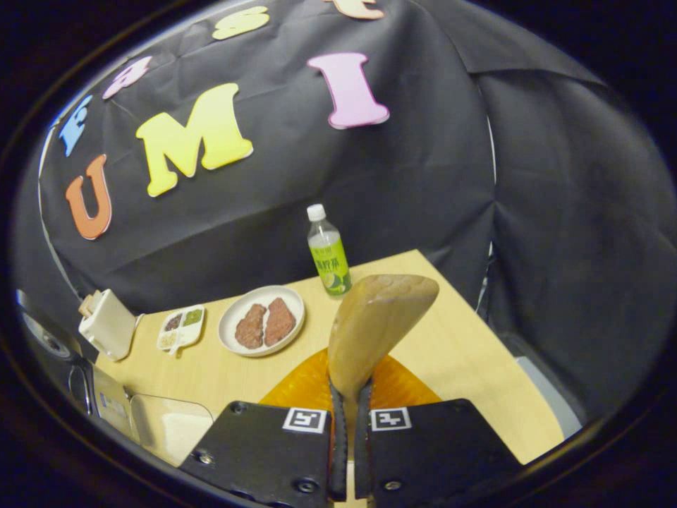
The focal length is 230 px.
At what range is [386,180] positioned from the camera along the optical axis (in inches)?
23.49

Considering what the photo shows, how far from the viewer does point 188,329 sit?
1.451 feet

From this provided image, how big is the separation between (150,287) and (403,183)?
927 mm

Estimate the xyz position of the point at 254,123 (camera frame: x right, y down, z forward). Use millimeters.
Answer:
(-224, -393, 473)

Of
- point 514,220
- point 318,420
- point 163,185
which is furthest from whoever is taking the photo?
point 514,220

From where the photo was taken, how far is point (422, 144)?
1.820 ft

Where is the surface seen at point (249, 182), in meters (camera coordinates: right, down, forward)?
(-0.236, -0.216, 0.541)

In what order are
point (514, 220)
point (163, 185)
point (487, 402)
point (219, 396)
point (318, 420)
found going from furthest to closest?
point (514, 220)
point (163, 185)
point (219, 396)
point (487, 402)
point (318, 420)

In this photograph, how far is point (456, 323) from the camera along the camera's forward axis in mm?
331

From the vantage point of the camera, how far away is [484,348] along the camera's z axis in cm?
26.8

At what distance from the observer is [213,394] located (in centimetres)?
28.9

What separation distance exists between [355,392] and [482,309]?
1044mm

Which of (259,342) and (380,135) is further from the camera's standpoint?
(380,135)

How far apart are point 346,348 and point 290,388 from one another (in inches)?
1.59

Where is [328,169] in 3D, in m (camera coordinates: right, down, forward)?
(-0.028, -0.254, 0.562)

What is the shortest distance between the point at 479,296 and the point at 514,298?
0.230m

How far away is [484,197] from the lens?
65.0cm

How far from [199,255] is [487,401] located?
2.522 feet

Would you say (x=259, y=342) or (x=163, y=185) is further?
(x=163, y=185)

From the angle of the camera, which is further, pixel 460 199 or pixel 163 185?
pixel 460 199

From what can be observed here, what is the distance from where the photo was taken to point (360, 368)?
8.6cm

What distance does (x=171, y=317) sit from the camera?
50.5cm

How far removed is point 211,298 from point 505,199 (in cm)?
106.7
